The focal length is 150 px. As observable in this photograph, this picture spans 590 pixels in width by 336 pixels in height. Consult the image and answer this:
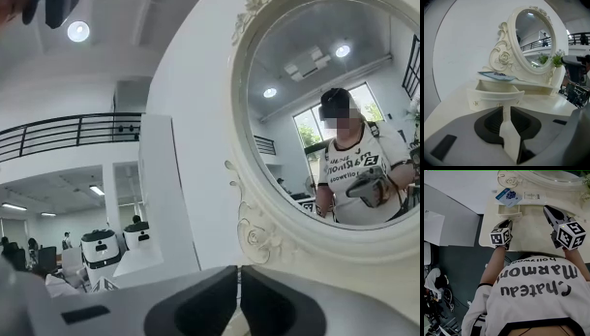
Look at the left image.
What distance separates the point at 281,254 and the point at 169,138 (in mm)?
1160

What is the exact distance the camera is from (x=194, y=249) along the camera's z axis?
40.40 inches

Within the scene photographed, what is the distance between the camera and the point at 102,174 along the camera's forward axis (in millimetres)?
2786

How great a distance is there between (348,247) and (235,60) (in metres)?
0.516

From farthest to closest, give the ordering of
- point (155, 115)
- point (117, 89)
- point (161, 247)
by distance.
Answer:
point (117, 89)
point (155, 115)
point (161, 247)

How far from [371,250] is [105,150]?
148.17 inches

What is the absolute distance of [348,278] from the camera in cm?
13.4

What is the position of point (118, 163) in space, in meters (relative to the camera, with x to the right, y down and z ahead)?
(-1.917, -0.147, 2.956)

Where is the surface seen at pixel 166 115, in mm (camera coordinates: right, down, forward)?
(-384, -453, 1271)

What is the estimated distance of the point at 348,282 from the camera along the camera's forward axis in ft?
0.434

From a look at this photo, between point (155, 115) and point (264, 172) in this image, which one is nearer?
point (264, 172)

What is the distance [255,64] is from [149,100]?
2.813m

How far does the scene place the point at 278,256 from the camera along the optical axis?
0.890ft

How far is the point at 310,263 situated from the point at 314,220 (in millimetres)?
91

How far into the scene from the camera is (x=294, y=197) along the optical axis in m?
0.271

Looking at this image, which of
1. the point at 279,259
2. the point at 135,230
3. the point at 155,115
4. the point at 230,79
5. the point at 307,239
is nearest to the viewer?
the point at 307,239

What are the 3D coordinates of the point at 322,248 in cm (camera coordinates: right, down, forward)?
(19.2, 13.5, 18.0)

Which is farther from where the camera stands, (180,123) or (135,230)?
(135,230)

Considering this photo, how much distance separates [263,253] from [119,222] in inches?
123.78

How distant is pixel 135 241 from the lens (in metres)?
2.018

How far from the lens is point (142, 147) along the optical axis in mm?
1107

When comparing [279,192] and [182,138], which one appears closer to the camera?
[279,192]

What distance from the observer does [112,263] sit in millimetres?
1771
